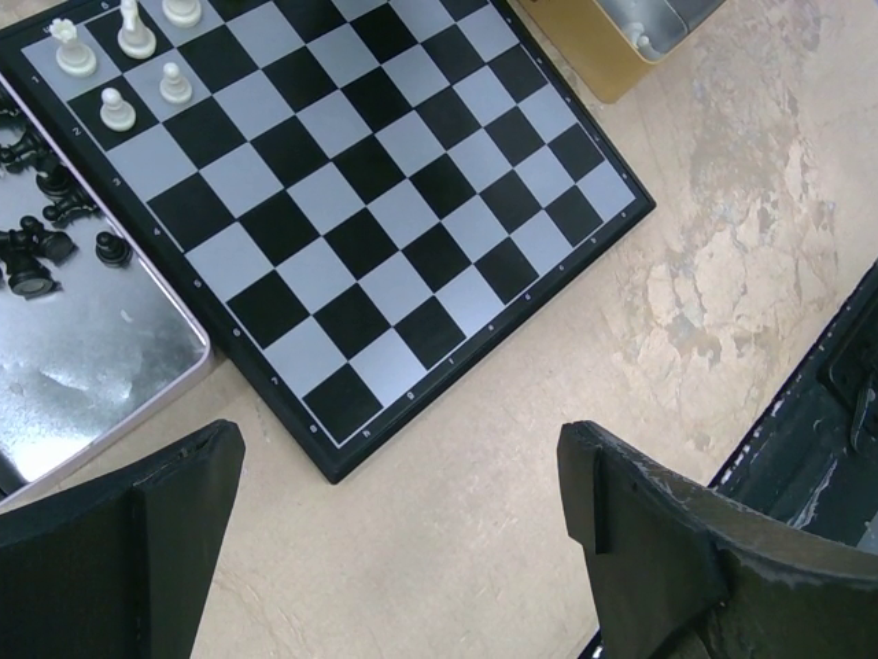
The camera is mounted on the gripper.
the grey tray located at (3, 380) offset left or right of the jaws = 200 mm left
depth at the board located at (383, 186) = 340 mm
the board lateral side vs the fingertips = Left
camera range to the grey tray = 279 mm
